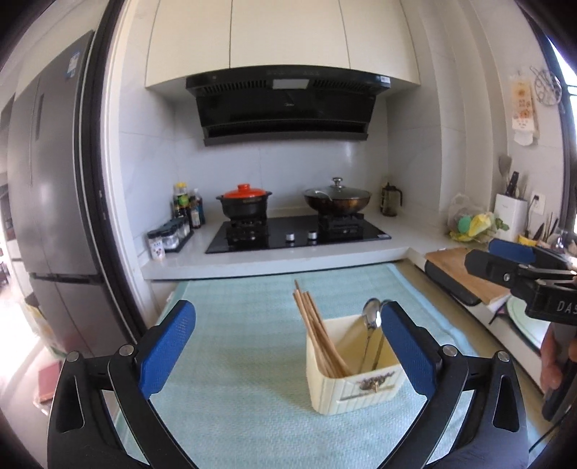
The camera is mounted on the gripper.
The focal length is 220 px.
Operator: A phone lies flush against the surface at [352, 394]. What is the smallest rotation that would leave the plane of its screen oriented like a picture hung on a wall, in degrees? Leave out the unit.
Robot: 1
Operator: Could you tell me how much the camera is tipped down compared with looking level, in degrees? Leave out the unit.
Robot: 20
